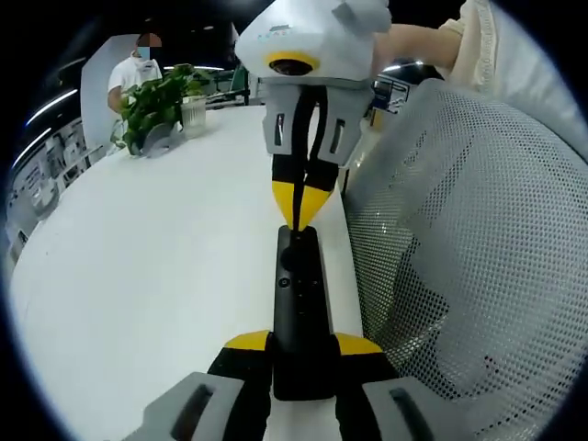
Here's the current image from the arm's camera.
Operator: Of the point at <291, 95> and the point at <177, 191>, which is a longer way from the camera?
Robot: point at <177, 191>
Operator: What's the distance from my viewpoint to the point at <220, 193> in centimeters? Leave out the unit.
Robot: 24.5
Operator: Need depth of the point at <337, 215> from the camera. (in centimeters) Leave out the unit.
Robot: 22.5
Operator: For this image, is the point at <266, 119> less than 6 centimetres away from the camera? Write 1 for yes and 0 for no.
Robot: 0
Operator: From this vantage point, how far off is the point at <209, 273> in centimeters? Leave out the unit.
Robot: 15.3
Operator: How far is the point at <197, 338> from where the picture was taken in centimeters? Leave out the unit.
Robot: 11.1
